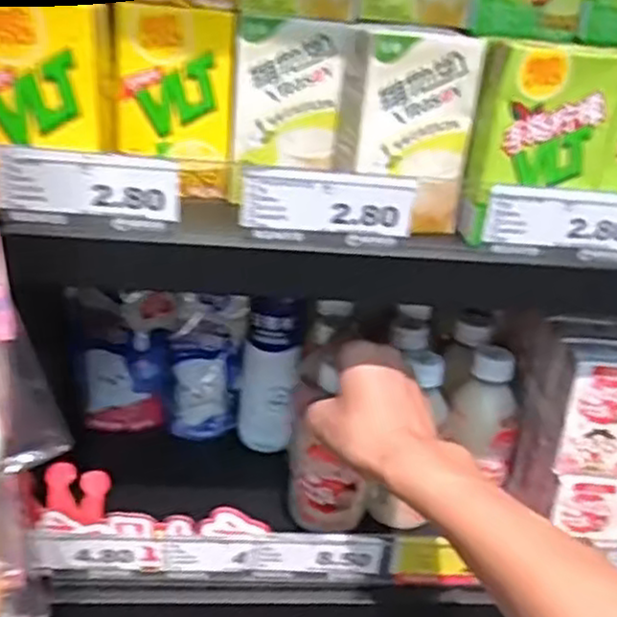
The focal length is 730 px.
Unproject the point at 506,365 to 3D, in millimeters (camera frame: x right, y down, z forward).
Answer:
(148, 43, 545)

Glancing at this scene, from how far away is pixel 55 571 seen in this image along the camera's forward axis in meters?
0.48

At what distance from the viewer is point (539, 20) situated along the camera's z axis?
424 millimetres

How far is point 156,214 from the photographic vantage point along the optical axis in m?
0.39

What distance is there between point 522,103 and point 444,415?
0.25 metres

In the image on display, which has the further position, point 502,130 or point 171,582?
point 171,582

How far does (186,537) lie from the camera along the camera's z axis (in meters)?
0.47

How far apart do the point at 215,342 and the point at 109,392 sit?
9.8cm

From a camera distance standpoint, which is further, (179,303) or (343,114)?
(179,303)

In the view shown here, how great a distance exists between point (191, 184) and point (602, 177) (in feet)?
0.78

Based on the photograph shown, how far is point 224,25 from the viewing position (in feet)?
1.34

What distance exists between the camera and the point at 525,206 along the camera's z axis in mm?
397

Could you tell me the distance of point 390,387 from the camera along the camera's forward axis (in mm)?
450

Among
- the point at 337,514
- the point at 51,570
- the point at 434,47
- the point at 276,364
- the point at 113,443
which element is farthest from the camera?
the point at 113,443

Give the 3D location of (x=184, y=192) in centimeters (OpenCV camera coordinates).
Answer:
(-7.5, -7.0, 44.4)

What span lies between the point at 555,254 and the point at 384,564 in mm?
239

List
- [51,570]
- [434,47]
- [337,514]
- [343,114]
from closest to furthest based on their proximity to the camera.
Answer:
1. [434,47]
2. [343,114]
3. [51,570]
4. [337,514]

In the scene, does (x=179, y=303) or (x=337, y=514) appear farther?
(x=179, y=303)

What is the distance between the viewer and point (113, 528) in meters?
0.47

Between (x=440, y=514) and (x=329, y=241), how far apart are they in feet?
0.51

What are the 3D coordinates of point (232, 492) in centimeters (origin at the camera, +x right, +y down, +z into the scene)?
(-7.1, 17.2, 68.0)

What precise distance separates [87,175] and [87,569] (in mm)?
264

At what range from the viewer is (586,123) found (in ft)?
1.26
